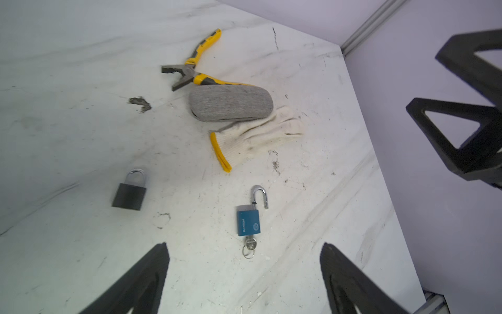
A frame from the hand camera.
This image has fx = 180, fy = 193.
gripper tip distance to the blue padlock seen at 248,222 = 19.0cm
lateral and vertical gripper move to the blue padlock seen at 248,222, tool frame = 0.6cm to the right / 12.6cm down
